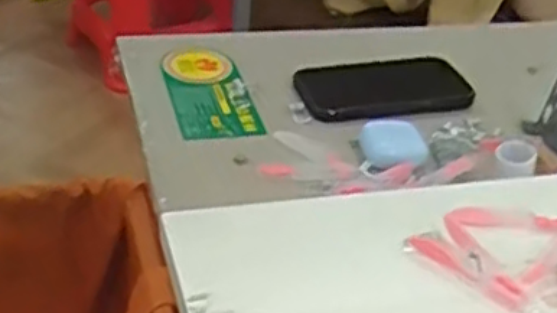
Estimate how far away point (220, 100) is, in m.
0.693
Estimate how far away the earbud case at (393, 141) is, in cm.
62.7
